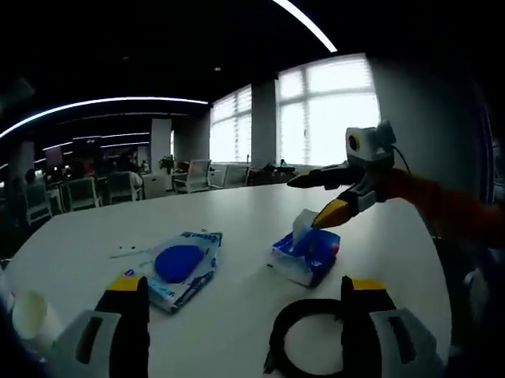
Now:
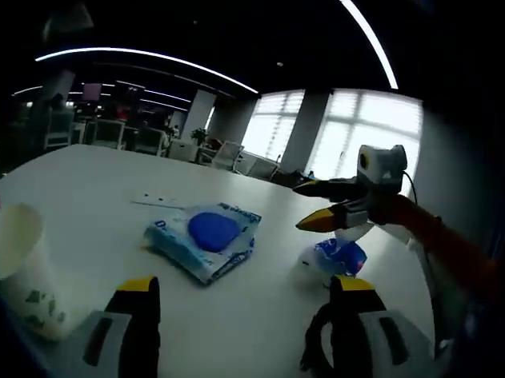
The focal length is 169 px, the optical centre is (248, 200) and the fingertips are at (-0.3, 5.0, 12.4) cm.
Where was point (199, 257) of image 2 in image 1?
[162, 292]
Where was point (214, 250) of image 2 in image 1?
[179, 280]
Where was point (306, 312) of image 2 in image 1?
[271, 314]
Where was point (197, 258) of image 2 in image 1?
[159, 293]
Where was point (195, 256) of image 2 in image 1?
[158, 292]
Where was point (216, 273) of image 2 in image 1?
[179, 301]
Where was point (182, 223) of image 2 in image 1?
[148, 265]
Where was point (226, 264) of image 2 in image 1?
[188, 291]
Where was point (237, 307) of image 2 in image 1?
[201, 325]
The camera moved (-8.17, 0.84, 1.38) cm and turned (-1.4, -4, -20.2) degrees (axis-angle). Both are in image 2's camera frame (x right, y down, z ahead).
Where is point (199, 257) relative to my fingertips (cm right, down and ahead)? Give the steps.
Match in image 1: (162, 292)
Lens distortion: too large to triangulate
Depth by eye ≈ 18.0 cm
Right of the camera ≈ -5.6 cm
Down from the camera ≈ 6.6 cm
Offset = (right, down, depth) - fingertips = (-5.6, 6.6, 18.0) - (-0.3, 5.0, 12.4) = (-5.3, 1.6, 5.6) cm
Between the fingers? no
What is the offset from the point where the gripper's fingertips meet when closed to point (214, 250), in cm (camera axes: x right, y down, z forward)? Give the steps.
Match in image 1: (179, 280)
Lens distortion: too large to triangulate
Depth by eye ≈ 22.2 cm
Right of the camera ≈ -4.6 cm
Down from the camera ≈ 6.9 cm
Offset = (right, down, depth) - fingertips = (-4.6, 6.9, 22.2) - (-0.3, 5.0, 12.4) = (-4.3, 1.9, 9.8) cm
Between the fingers? no
